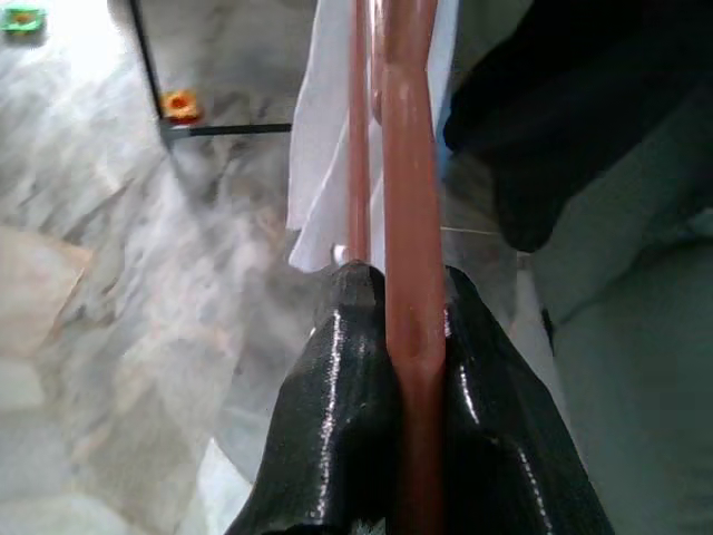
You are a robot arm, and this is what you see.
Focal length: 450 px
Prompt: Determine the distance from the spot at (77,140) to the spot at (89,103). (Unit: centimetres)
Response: about 9.4 cm

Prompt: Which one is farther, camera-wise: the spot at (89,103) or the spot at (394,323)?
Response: the spot at (89,103)

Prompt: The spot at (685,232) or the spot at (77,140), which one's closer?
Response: the spot at (685,232)

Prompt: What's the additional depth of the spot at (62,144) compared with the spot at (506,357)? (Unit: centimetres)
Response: about 80.0 cm

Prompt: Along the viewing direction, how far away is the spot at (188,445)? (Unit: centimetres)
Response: about 69.3 cm

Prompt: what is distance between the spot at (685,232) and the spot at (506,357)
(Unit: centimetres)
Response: about 55.3 cm

